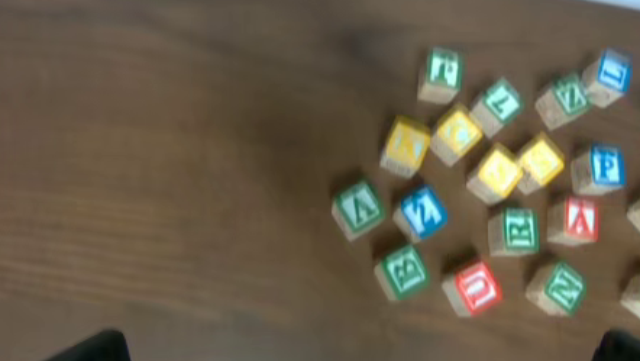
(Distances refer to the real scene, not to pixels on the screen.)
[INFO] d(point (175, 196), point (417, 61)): 243 mm.
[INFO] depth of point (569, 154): 416 mm.
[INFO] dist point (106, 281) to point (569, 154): 405 mm.
